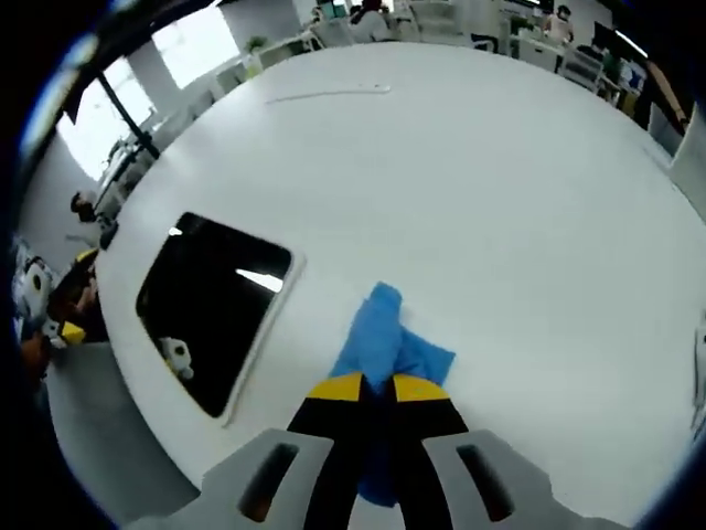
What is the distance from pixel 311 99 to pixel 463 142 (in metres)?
0.29

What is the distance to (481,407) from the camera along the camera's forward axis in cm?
11.6

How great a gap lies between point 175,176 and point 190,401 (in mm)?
437

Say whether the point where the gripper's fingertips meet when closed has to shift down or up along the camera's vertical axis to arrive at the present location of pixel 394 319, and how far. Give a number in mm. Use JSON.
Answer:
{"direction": "up", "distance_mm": 29}

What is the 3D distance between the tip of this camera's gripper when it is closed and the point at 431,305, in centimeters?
5.1

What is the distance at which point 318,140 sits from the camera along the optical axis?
0.849 ft

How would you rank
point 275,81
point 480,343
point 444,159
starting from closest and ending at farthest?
point 480,343, point 444,159, point 275,81

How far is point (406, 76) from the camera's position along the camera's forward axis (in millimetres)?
337

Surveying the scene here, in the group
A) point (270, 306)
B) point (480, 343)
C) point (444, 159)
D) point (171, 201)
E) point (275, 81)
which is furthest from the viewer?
point (275, 81)

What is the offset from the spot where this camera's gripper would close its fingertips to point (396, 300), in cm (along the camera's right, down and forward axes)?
(0.5, -3.8, 0.2)

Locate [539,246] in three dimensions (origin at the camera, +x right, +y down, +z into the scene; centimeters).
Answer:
(14.3, -1.9, 15.4)

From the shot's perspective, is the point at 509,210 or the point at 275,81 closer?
the point at 509,210

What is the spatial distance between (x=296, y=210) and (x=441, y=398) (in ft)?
0.63

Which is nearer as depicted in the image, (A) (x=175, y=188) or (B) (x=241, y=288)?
(B) (x=241, y=288)

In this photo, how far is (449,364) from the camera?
0.376ft

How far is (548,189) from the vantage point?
17.6 centimetres

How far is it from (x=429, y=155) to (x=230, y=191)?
0.24 m

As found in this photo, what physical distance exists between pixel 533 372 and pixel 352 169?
0.778 ft

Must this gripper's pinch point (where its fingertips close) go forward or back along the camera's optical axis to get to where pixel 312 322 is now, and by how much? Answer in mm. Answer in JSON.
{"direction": "forward", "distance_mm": 31}

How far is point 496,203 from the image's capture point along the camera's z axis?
17.7 cm

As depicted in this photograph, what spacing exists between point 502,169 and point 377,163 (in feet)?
0.43

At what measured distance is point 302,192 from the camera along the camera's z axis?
0.715 ft

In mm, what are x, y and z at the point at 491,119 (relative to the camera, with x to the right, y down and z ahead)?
(171, -206, 238)

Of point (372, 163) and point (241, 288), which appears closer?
point (241, 288)

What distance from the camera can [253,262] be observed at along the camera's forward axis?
0.18m

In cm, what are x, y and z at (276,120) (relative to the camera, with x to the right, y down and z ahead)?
(-15.5, -25.6, 32.0)

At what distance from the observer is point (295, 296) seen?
0.17m
